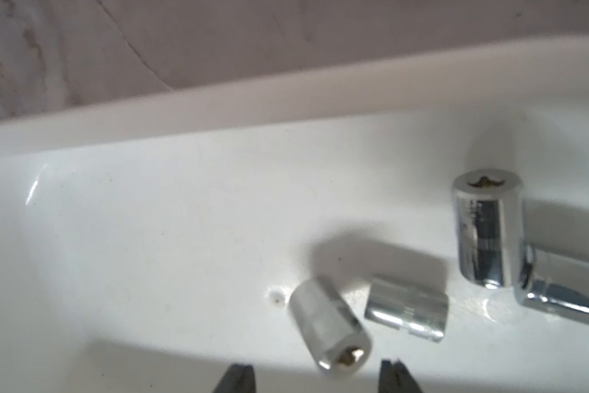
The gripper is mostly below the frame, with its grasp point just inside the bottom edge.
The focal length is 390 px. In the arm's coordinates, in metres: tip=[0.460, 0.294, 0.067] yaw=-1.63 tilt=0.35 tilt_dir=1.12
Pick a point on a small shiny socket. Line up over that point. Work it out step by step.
Small shiny socket: pixel (405, 307)
Where the gripper would land: (360, 278)
Offset right in the image ≈ 0.016 m
Offset up in the image ≈ -0.005 m
Image right, in the arm's axes = (cos(yaw), sin(yaw)) = (cos(-1.63), sin(-1.63)) = (-0.059, -0.998)
Image up, in the arm's axes = (-sin(yaw), cos(yaw)) = (0.998, -0.059)
Move = offset right * image right + offset up * image up = 0.016 * (-0.059, -0.998) + (-0.005) * (0.998, -0.059) = (-0.006, -0.016) m
New position = tip + move = (0.460, 0.294) + (-0.006, -0.016) = (0.454, 0.278) m
Distance to move = sqrt((-0.006)^2 + (-0.016)^2) = 0.017 m
Lined up before the move (within 0.02 m)? 0.017 < 0.02, so yes
